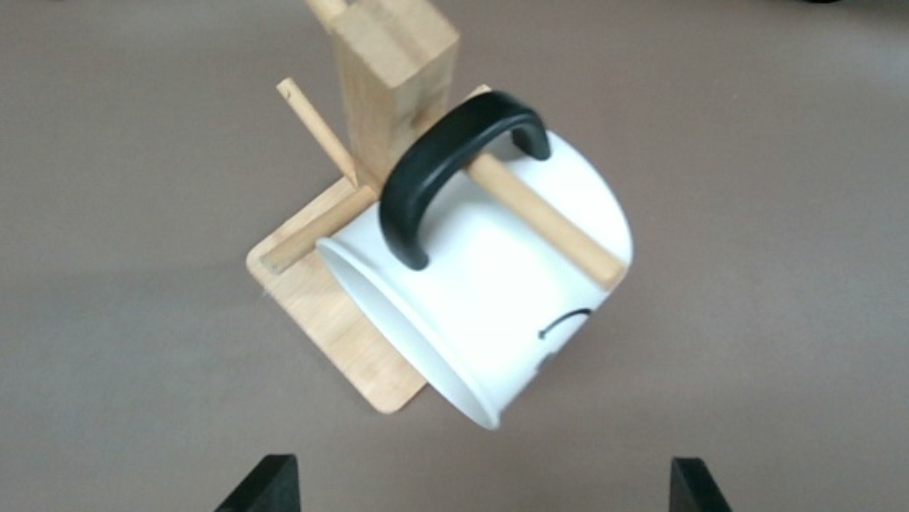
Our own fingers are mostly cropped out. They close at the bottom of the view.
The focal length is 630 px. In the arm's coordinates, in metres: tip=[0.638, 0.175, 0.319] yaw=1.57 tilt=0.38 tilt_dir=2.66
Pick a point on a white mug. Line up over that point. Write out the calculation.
White mug: pixel (478, 321)
Spot straight below the gripper: (435, 443)
Gap right in the image ≈ 0.001 m
Gap up in the image ≈ 0.049 m
Image right, in the arm's axes = (cos(yaw), sin(yaw)) = (cos(1.57), sin(1.57)) = (0.001, 1.000)
Image up, in the arm's axes = (-sin(yaw), cos(yaw)) = (-1.000, 0.001)
Move = gap right × image right + gap up × image up = 0.001 × (0.001, 1.000) + 0.049 × (-1.000, 0.001) = (-0.049, 0.001) m
Target = tip + move = (0.638, 0.175) + (-0.049, 0.001) = (0.589, 0.176) m
Distance to move = √((-0.049)² + 0.001²) = 0.049 m
Lined up to begin with (within 0.02 m)? 0.049 ≥ 0.02, so no
